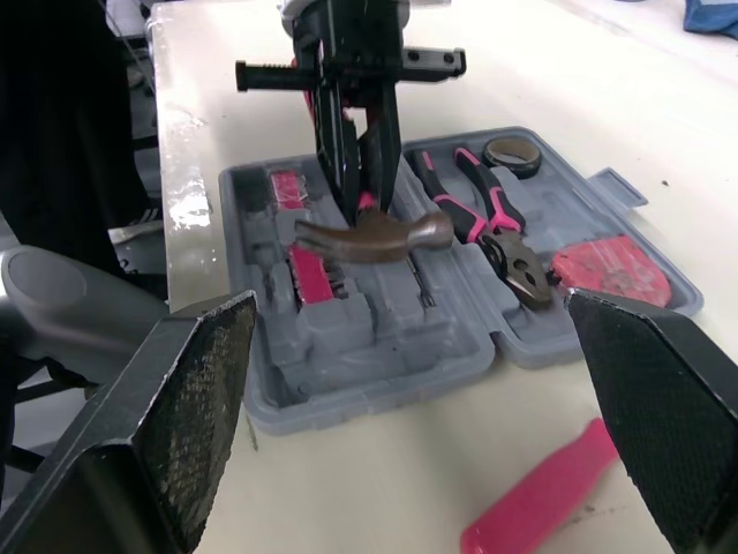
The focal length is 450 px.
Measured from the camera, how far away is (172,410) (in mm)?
62

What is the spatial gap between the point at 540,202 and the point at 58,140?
92.7 centimetres

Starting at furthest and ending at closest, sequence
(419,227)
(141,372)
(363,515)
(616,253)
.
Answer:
(616,253)
(419,227)
(363,515)
(141,372)

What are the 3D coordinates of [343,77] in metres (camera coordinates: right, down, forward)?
(-0.013, -0.095, 0.215)

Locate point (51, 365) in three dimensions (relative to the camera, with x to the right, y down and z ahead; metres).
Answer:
(-0.257, 0.071, 0.358)

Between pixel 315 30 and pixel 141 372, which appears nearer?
pixel 141 372

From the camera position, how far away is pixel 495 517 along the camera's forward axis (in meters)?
0.17

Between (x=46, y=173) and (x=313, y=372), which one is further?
(x=46, y=173)

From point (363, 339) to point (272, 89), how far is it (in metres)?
0.14

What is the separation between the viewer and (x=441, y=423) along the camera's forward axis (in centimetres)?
21.0

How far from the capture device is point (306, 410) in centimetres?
19.2

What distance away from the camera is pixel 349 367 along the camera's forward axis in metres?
0.22

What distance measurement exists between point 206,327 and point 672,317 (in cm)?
7.7

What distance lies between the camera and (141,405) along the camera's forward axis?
0.191ft

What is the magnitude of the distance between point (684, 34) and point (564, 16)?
16.1cm

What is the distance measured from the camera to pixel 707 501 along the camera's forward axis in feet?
0.20

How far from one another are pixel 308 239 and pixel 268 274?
0.06m

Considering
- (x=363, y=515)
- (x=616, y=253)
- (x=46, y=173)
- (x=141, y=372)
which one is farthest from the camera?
(x=46, y=173)

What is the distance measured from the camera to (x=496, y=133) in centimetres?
34.9

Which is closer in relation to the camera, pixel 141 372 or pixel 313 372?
pixel 141 372

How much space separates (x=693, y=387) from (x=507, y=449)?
154 millimetres

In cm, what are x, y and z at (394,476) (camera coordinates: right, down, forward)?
(1.1, 8.6, 19.4)

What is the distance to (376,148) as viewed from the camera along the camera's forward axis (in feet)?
0.75
